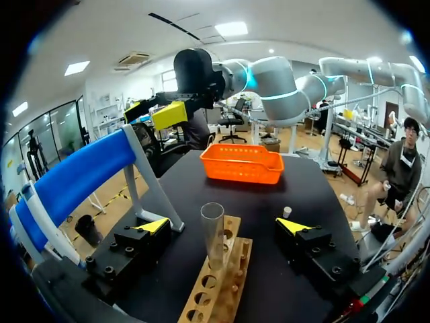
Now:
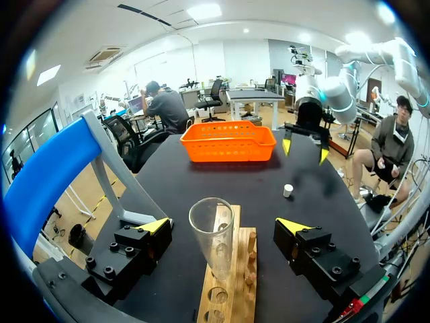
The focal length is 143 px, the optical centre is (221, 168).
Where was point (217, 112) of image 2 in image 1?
[238, 130]
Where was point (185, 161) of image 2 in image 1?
[202, 176]
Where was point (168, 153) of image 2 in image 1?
[188, 166]
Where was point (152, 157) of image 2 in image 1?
[173, 168]
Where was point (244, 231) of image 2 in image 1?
[240, 240]
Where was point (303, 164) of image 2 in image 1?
[307, 190]
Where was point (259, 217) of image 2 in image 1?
[258, 232]
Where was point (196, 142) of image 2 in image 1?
[214, 161]
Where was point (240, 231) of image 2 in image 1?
[237, 240]
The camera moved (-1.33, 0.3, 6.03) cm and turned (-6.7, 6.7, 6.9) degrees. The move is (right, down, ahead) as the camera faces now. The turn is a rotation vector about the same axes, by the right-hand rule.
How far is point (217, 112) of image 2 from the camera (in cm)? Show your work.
In image 1: (238, 130)
Lens distortion: small
Corrected for the turn = (238, 130) rotated by (6.7, -6.7, -6.9) degrees = (216, 111)
Parallax in x = 216 - 217 = -1 px, too small to triangulate
Estimated depth: about 371.9 cm
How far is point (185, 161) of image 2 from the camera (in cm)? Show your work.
In image 1: (202, 176)
Lens distortion: small
Corrected for the turn = (202, 176) rotated by (6.7, -6.7, -6.9) degrees = (185, 163)
Parallax in y = 163 - 161 = 2 px, too small to triangulate
Estimated depth: about 48.5 cm
